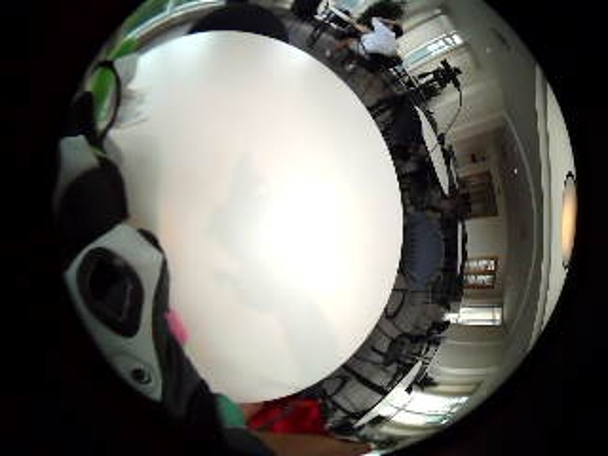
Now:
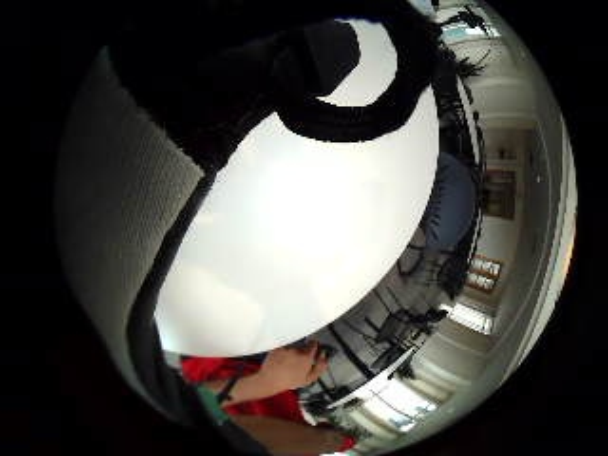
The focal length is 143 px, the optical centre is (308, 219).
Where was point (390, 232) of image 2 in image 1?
[367, 320]
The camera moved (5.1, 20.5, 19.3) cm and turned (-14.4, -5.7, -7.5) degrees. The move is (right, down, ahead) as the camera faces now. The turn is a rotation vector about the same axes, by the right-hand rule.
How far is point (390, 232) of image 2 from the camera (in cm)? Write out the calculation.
Same point in image 1: (367, 320)
Lens distortion: too large to triangulate
Depth by eye ≈ 19.7 cm
